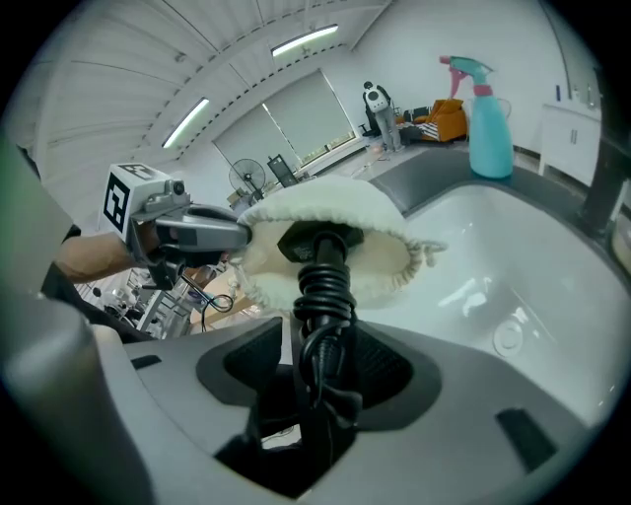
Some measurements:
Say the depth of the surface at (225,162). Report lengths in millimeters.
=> About 3469 millimeters.
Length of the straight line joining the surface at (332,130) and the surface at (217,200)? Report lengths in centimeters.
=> 399.9 centimeters or so.
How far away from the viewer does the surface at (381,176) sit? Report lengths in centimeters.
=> Roughly 33.0 centimeters from the viewpoint.
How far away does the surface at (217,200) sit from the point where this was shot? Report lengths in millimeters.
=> The depth is 4049 millimeters.
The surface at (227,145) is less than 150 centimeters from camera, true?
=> nope
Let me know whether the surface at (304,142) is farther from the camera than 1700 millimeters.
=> yep
